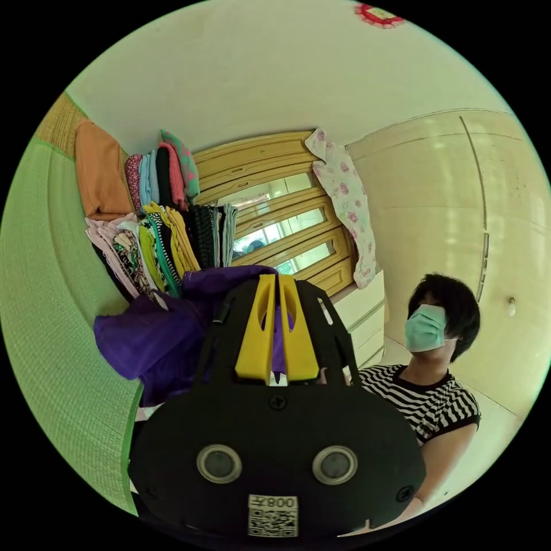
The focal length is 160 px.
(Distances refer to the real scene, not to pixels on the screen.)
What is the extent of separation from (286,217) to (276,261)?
0.418m

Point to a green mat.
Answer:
(46,299)

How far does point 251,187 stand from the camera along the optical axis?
49.22 inches

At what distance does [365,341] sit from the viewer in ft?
7.884

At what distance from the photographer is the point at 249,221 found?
132.2 centimetres

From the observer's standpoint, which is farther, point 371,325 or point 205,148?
point 371,325

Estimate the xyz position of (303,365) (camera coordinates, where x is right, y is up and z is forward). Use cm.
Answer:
(1.1, -3.7, 6.5)

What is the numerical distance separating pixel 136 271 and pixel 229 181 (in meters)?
1.066

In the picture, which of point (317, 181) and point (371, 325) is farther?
point (371, 325)

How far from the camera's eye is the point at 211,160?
1.054 m

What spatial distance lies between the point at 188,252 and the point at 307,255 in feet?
4.173

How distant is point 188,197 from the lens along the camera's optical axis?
81.6cm

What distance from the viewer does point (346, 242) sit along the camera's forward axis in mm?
1698

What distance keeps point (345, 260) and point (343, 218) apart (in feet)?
1.692

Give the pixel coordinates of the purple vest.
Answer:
(149, 338)

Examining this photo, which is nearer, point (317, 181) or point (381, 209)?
point (317, 181)

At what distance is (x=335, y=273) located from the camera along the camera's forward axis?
69.79 inches

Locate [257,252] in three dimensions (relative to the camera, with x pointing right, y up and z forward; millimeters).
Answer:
(-180, 253, 1439)

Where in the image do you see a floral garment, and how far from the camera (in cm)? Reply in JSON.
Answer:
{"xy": [344, 195], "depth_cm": 144.4}

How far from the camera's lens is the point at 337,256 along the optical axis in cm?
172.8
